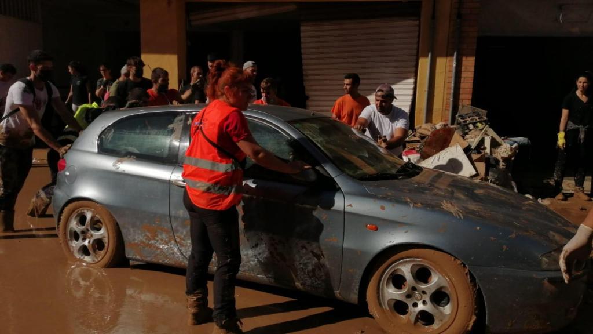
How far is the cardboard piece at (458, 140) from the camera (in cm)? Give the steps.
Opposite edges: (454, 132), (467, 146)
Physical span: about 26.1 cm
Span in the image = sqrt((467 - 454)^2 + (146 - 132)^2) = 19 px
Focal length: about 530 px
Distance from the camera = focal length * physical span / span in the image = 530 * 26.1 / 19 = 728.1 cm
